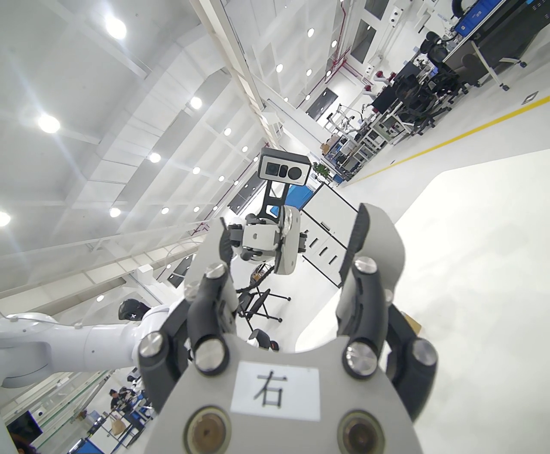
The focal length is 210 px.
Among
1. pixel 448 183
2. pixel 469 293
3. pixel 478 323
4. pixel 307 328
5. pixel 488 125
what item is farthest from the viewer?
pixel 488 125

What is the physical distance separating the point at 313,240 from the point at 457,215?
1.737 meters

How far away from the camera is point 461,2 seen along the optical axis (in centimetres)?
223.2

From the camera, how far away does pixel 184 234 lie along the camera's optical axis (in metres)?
6.359

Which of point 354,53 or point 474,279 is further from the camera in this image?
point 354,53

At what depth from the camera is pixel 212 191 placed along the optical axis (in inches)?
241.32

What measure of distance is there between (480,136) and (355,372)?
2.720 meters

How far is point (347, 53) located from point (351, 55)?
133mm

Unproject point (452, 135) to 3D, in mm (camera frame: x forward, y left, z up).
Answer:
(2388, -2199, 921)

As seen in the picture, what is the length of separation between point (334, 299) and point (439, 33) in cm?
449.7

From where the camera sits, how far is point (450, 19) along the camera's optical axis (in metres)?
2.511

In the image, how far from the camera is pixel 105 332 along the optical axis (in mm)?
372

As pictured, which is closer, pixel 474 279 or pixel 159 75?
pixel 474 279

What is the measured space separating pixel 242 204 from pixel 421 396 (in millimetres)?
6128

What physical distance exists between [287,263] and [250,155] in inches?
251.31

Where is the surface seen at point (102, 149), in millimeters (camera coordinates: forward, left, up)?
(2930, 2516, 916)

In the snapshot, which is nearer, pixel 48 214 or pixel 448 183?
pixel 448 183

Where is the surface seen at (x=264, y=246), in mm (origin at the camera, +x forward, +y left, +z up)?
(226, 9, -38)

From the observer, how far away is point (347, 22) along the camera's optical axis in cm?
500.8

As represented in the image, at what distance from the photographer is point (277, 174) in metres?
0.263

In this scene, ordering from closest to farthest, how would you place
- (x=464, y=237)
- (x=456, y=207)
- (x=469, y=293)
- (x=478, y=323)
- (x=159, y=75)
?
(x=478, y=323)
(x=469, y=293)
(x=464, y=237)
(x=456, y=207)
(x=159, y=75)

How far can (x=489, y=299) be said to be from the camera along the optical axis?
20.4cm

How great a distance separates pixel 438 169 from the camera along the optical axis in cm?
212.9
